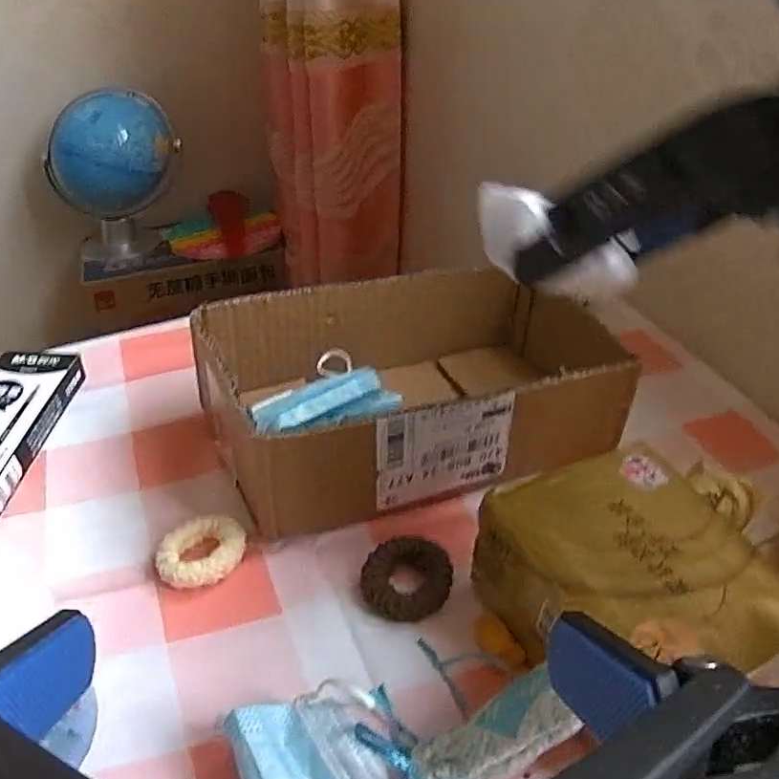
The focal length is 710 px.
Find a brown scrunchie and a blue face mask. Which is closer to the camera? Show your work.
Brown scrunchie: at (422, 555), depth ≈ 33.1 cm
Blue face mask: at (300, 758), depth ≈ 23.3 cm
Depths: 23.3 < 33.1
Closer: blue face mask
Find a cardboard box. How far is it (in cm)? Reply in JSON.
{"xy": [550, 387], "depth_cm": 34.7}
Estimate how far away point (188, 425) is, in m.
0.437
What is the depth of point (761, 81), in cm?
35.9
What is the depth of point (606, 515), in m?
0.276
